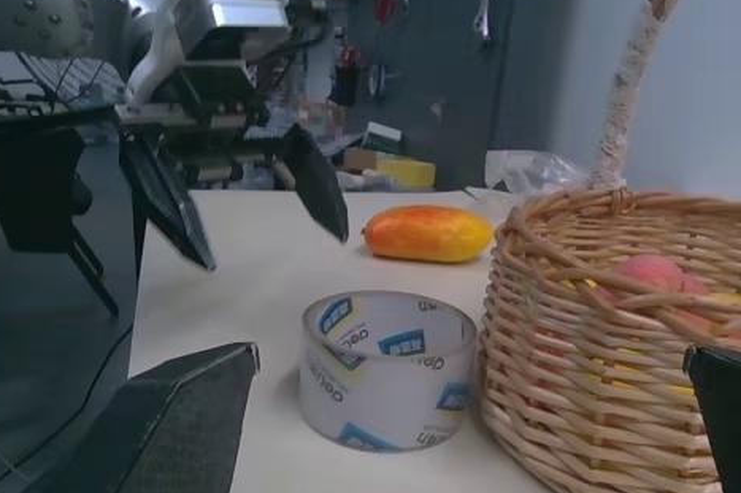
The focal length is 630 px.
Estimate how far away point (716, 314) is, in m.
0.205
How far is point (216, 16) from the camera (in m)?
0.257
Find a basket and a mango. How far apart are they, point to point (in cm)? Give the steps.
Basket: at (589, 401), depth ≈ 23.5 cm
Mango: at (410, 232), depth ≈ 53.5 cm
Gap in the image plane ≈ 12.8 cm
Depth gap = 53.5 - 23.5 = 30.0 cm
Total distance = √(gap in the image plane² + depth gap²) = √(12.8² + 30.0²) = 32.6 cm
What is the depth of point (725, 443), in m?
0.090
